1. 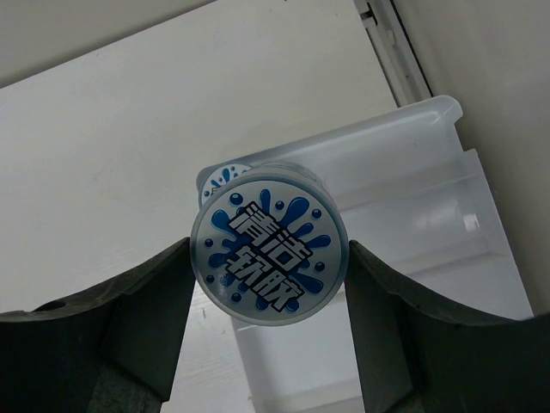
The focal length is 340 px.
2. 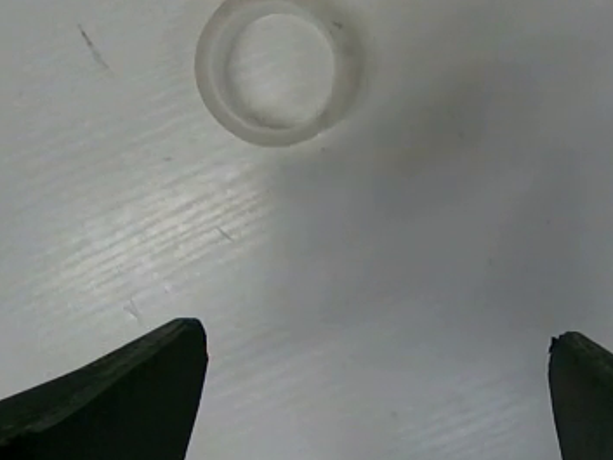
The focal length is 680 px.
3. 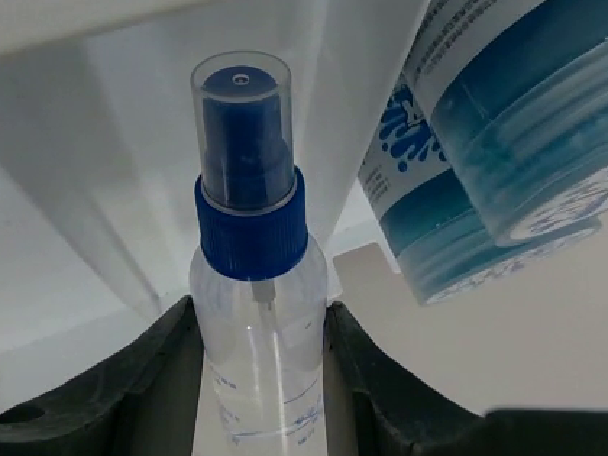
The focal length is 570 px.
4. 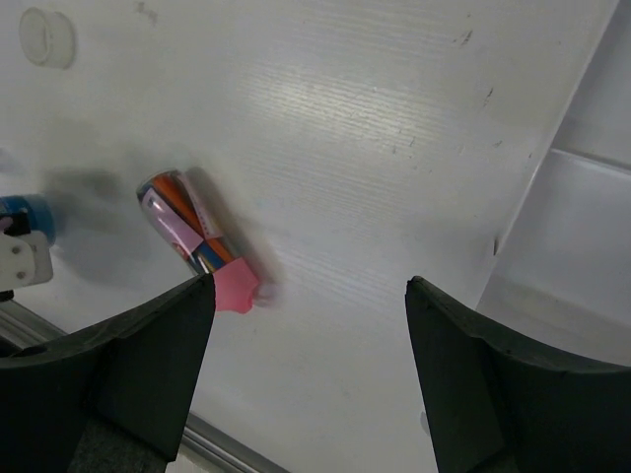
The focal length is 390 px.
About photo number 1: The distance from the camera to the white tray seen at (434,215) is 13.4 inches.
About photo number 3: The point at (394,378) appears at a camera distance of 3.5 inches.
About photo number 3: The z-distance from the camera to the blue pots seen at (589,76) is 3.7 inches.
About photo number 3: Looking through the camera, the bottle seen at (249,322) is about 4.8 inches away.
